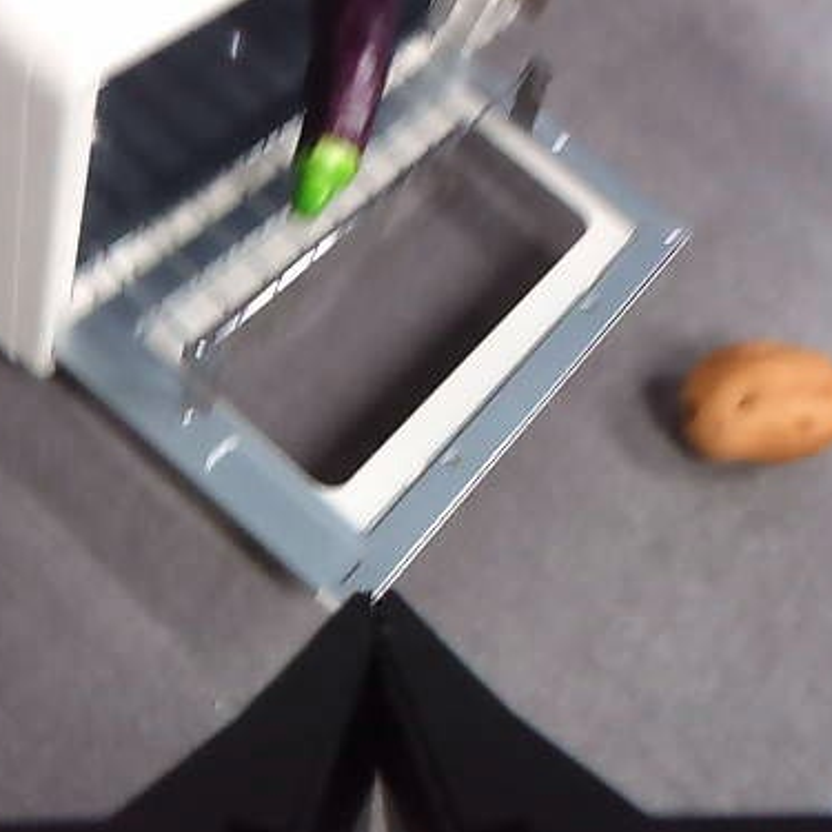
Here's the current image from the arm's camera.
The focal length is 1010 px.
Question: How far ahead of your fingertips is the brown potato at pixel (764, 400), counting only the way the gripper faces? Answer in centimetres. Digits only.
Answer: 36.2

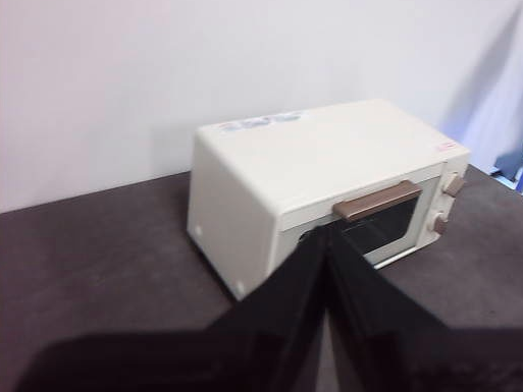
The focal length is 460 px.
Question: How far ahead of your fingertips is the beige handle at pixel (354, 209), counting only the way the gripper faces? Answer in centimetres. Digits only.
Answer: 37.7

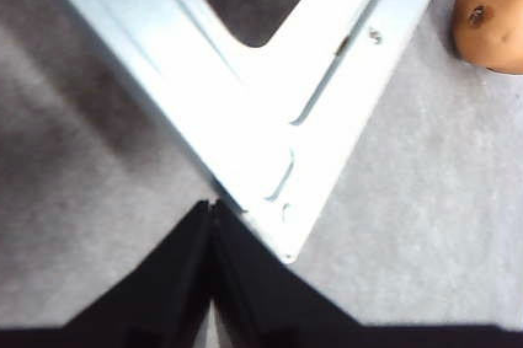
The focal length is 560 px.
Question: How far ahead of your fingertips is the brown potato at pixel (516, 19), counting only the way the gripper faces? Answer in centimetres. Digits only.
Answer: 19.0

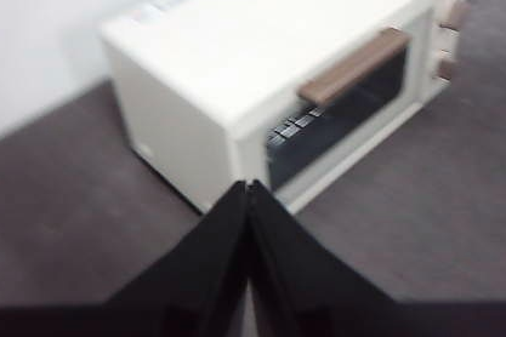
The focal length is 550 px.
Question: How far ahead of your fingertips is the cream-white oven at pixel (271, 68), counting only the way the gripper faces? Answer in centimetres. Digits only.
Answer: 35.9

